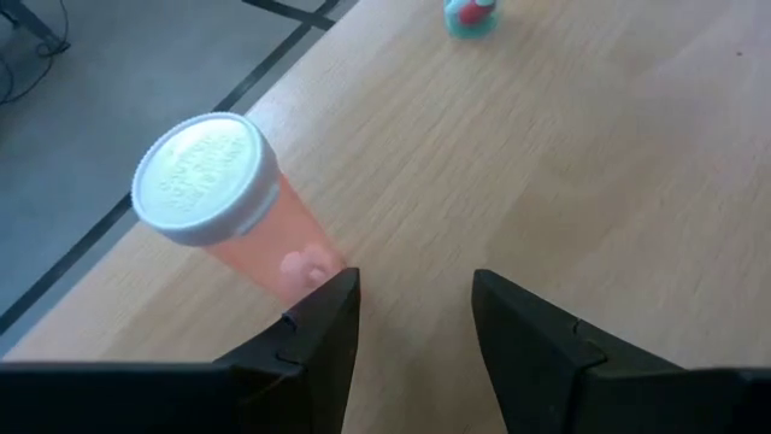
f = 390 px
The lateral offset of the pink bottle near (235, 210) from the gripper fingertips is 3.6 cm left.
